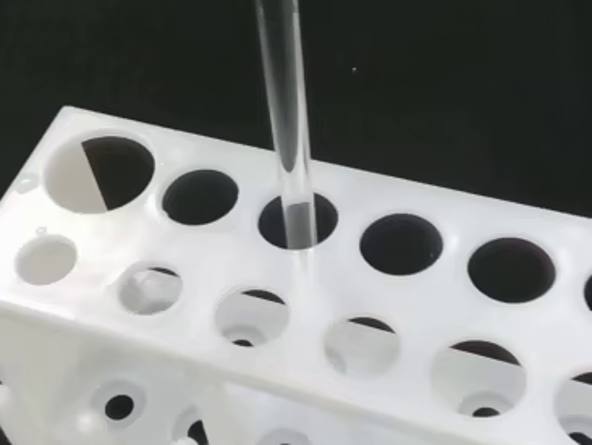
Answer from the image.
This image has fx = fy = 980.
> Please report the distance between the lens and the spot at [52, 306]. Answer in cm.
25.0cm
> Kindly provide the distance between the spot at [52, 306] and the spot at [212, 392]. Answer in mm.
46mm
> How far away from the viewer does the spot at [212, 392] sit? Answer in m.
0.251m
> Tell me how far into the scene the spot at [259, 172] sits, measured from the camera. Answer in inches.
10.8in
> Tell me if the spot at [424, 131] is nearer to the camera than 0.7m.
yep
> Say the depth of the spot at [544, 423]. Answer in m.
0.218m
